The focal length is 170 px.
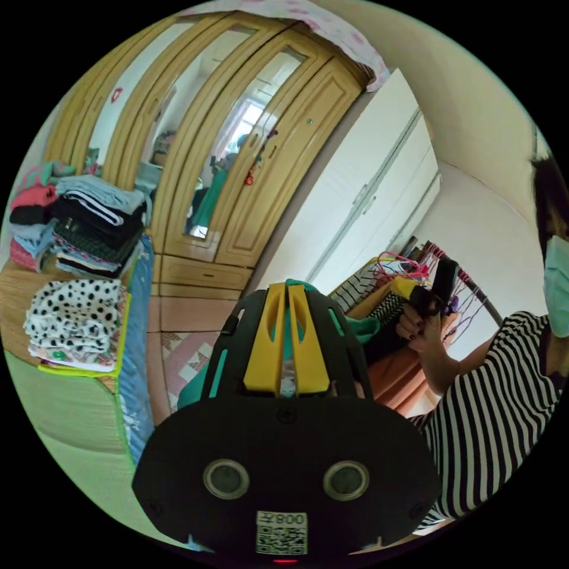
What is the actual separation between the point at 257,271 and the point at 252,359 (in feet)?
4.467

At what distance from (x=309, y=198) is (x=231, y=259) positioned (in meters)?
0.728

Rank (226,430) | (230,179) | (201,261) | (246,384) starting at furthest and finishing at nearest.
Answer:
1. (201,261)
2. (230,179)
3. (246,384)
4. (226,430)

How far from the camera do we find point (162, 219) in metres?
0.783

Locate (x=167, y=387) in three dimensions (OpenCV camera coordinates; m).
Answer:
(-0.712, 0.585, 0.740)

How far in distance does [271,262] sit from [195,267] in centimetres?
58.2

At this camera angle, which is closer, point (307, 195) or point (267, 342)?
point (267, 342)

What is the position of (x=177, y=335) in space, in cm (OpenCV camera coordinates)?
(-77.4, 32.5, 101.1)

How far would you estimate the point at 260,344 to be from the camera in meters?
0.077

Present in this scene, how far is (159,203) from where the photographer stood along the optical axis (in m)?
0.712

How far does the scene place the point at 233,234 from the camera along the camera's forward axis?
107.8cm

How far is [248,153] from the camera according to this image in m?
0.728

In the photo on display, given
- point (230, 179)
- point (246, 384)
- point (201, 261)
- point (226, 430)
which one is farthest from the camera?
point (201, 261)

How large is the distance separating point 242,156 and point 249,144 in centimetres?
8.3

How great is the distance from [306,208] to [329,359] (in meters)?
1.216

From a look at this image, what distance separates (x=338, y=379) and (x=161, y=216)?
1143mm

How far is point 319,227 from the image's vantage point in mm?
1290

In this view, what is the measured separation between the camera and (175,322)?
1061 millimetres

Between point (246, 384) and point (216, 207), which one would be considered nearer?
point (246, 384)

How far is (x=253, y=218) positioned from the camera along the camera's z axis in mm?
1067

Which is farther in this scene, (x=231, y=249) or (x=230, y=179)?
(x=231, y=249)

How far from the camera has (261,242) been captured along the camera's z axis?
4.109 feet

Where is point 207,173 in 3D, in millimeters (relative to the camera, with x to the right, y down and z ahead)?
(-434, -639, 728)
